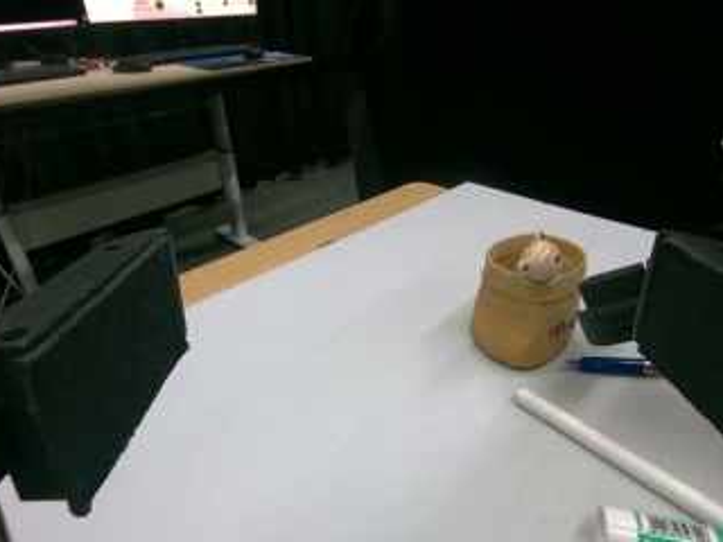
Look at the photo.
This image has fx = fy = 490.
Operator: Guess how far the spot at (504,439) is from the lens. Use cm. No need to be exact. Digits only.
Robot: 31
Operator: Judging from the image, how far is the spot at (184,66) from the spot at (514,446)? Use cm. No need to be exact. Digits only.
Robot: 143
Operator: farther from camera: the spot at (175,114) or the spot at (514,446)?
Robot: spot at (175,114)
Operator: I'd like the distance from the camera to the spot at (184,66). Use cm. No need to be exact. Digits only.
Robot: 140
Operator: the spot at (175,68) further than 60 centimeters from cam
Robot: yes
